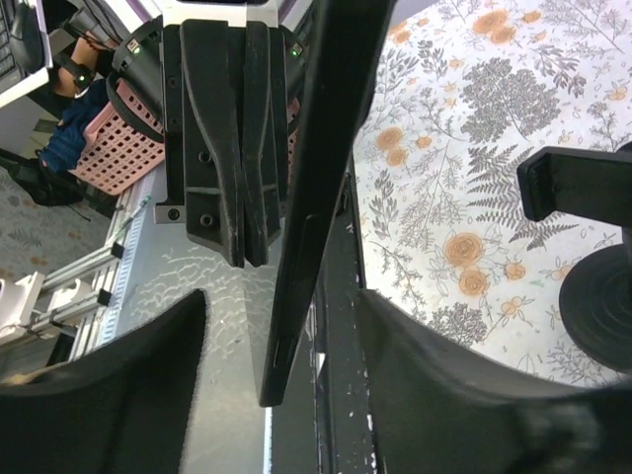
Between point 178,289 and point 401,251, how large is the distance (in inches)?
14.93

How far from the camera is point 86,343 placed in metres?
0.754

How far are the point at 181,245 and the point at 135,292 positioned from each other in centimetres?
12.1

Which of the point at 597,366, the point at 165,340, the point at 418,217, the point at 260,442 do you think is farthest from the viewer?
the point at 418,217

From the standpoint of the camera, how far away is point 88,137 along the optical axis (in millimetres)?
848

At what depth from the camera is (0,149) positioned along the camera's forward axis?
2012 millimetres

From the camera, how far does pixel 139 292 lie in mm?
741

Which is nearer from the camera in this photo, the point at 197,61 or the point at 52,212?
the point at 197,61

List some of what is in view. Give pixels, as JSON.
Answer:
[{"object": "phone", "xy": [328, 148]}]

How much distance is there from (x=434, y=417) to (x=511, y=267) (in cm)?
39.7

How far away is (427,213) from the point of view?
0.514 m

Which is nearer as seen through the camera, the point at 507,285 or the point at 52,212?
the point at 507,285

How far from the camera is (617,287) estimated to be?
1.188 ft

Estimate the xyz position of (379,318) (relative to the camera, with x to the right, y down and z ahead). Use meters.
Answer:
(0.016, 0.021, 0.113)

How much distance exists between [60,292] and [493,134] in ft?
2.894

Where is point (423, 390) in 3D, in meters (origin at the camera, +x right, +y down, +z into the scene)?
(0.019, 0.028, 0.079)

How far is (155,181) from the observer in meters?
0.927

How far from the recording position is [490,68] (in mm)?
579
